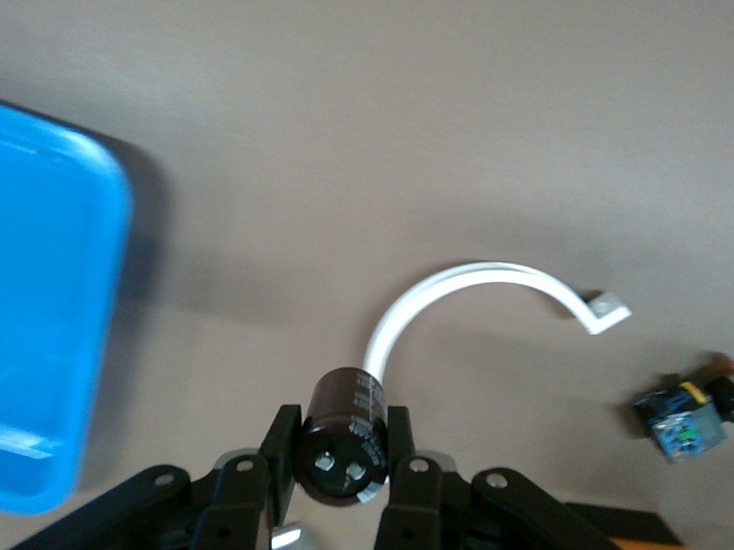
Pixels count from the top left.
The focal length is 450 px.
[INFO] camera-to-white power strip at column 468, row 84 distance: No white power strip visible.
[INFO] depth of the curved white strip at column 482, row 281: 26.9 cm.
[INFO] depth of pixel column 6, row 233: 28.4 cm.
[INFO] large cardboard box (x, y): Large cardboard box not found.
